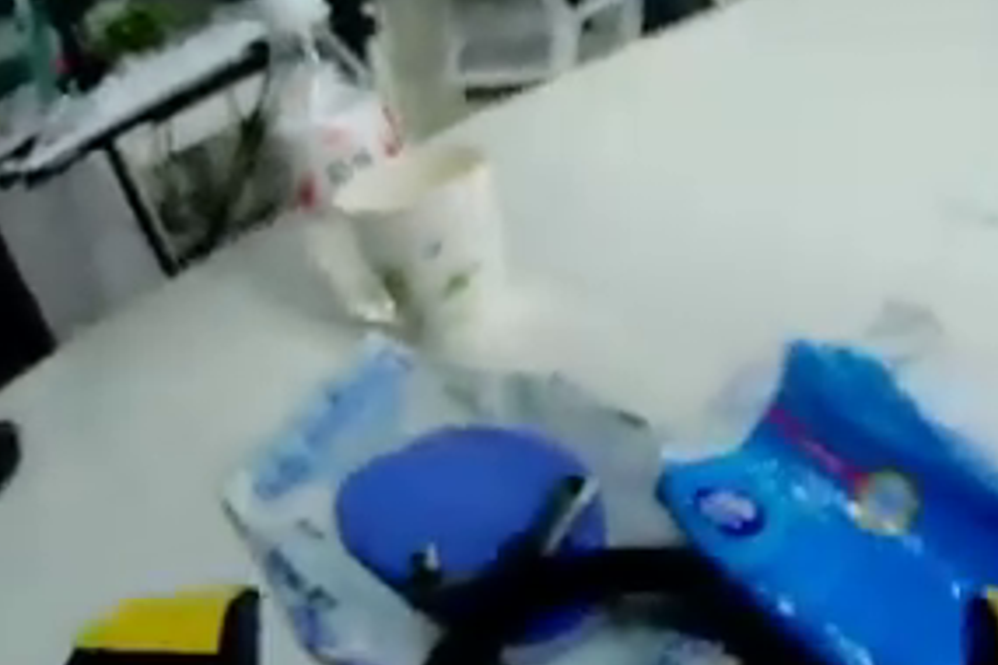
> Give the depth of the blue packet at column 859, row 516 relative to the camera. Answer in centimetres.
approx. 18.3 centimetres
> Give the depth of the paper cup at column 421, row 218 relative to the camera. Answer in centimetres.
approx. 30.5 centimetres
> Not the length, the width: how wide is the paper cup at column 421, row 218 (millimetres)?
approx. 63 millimetres
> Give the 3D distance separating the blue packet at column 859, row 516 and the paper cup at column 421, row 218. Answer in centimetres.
approx. 20.8 centimetres
